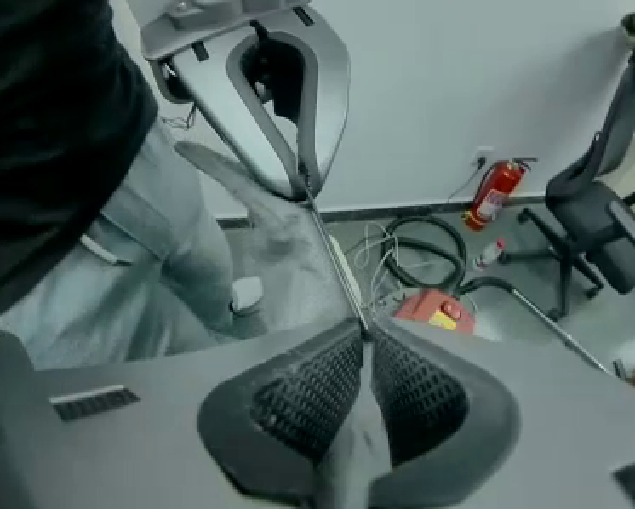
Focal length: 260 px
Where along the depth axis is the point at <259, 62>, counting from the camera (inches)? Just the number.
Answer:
5.0
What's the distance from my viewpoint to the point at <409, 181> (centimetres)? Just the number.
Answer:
104.9
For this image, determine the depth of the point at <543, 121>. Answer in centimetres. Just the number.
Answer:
73.6
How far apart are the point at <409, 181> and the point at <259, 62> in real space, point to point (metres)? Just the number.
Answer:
1.042
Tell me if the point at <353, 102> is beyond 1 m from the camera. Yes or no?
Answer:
no
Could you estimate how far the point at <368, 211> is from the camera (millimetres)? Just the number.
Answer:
1212
